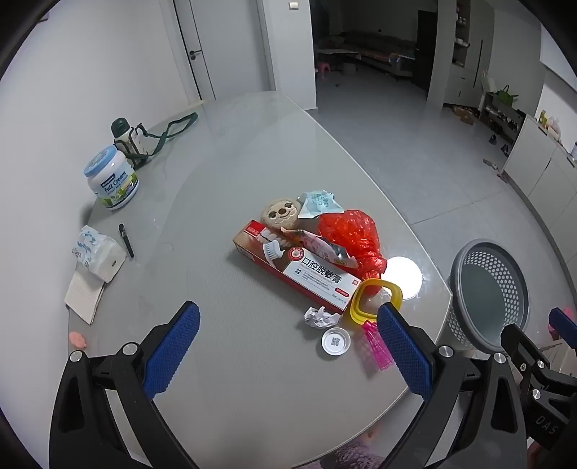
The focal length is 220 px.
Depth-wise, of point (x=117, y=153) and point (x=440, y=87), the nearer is point (x=117, y=153).
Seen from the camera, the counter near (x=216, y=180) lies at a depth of 51 cm.
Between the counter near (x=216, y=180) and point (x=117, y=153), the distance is 33 cm.
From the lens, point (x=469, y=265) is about 43 cm away.
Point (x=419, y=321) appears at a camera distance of 29 cm.
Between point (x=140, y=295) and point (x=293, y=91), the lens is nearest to point (x=140, y=295).
